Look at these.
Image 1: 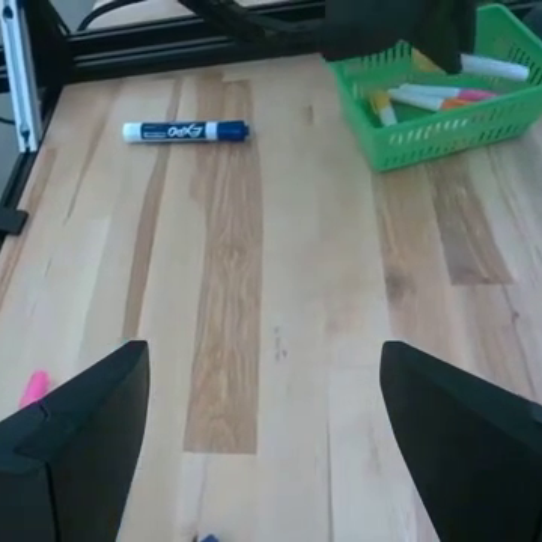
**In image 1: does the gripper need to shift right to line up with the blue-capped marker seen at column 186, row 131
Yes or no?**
no

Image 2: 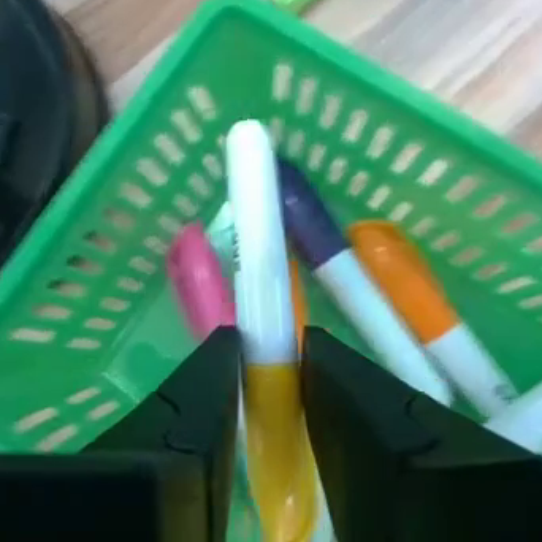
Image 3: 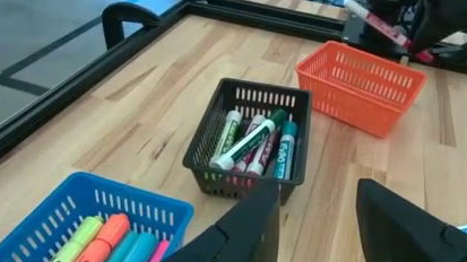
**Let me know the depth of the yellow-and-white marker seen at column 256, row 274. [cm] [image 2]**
roughly 10.2 cm

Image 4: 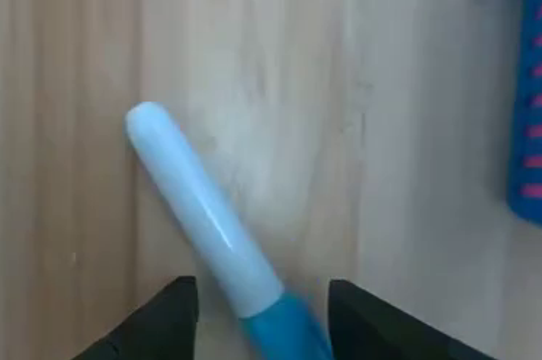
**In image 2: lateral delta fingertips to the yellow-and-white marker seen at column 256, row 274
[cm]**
0.4 cm left

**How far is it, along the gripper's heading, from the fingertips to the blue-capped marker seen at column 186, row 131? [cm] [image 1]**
roughly 36.9 cm

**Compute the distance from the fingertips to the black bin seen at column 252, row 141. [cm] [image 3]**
roughly 29.4 cm

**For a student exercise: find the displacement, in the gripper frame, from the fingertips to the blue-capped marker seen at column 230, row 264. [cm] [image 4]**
0.7 cm left / 0.9 cm up / 0.4 cm back

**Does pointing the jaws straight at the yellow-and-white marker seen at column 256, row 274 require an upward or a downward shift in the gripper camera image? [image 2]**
up

